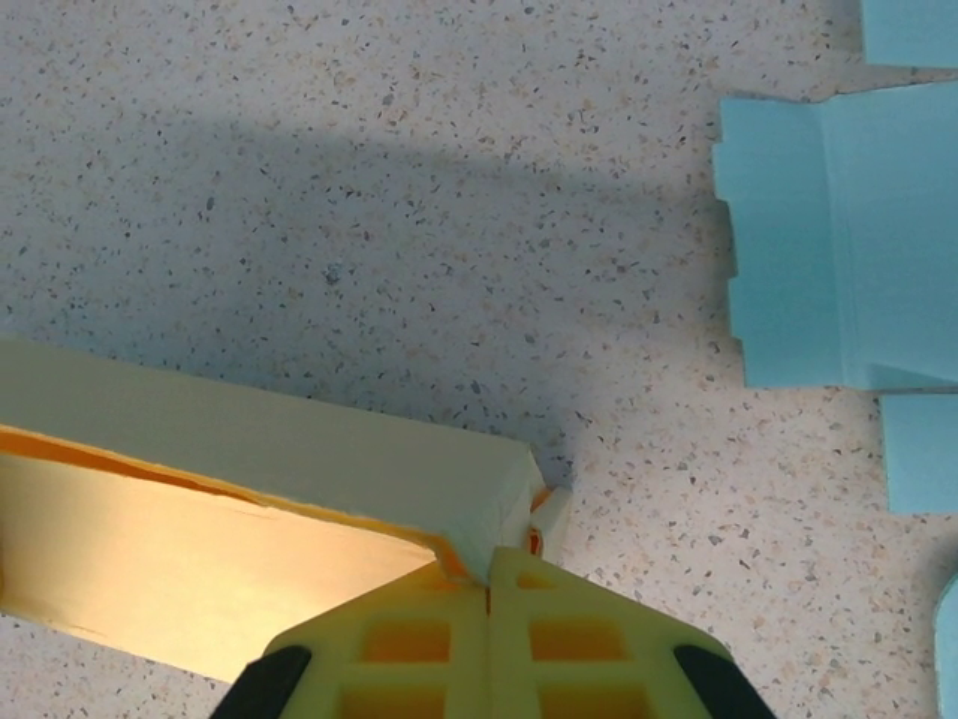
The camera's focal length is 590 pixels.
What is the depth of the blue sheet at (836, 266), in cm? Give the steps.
Actual span ≈ 9.7 cm
Opposite edges: (836, 98), (836, 384)
Apparent span = 384 - 98 = 286 px
Distance from the camera = focal length · actual span / apparent span = 590 · 9.7 / 286 = 20.0 cm
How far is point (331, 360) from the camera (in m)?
0.228
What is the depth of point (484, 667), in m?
0.060
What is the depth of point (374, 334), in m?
0.225
